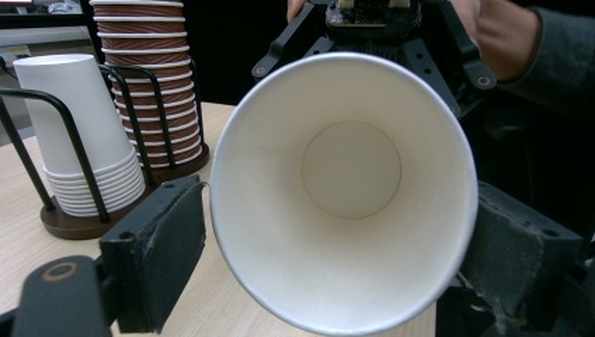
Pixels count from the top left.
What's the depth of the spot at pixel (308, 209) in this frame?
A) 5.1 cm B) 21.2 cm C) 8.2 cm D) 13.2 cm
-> D
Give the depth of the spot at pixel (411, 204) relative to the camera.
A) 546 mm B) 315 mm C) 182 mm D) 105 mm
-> D
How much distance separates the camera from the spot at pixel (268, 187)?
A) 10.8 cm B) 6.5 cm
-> A
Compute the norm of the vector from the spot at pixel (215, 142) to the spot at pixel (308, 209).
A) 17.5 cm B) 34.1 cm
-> B
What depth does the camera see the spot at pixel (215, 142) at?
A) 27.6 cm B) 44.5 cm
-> B
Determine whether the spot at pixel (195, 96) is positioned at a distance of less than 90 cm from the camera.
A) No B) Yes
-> B
